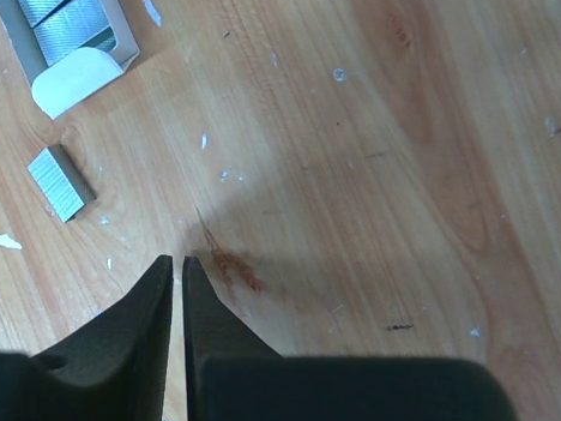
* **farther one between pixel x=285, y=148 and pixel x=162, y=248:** pixel x=162, y=248
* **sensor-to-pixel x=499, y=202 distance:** 5 inches
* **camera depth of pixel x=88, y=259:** 7 inches
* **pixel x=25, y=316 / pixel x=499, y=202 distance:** 6 inches
